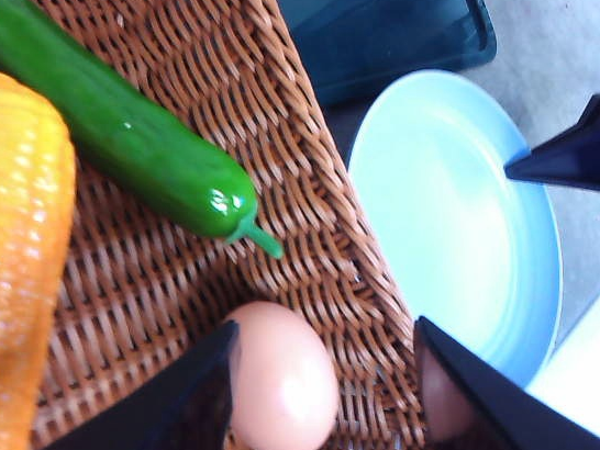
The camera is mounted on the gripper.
What's the distance from my viewpoint to point <264, 15>? -> 187 mm
What's the distance to point <326, 30> from the camera position? -> 285 mm
How far into the scene is point <334, 211>, counting from the camera? -> 196 mm
How much farther into the scene does point <317, 96> lie than point <124, 45>? -> 59 mm
Which one is deeper in the image, point <314, 19> or point <40, 180>? -> point <314, 19>
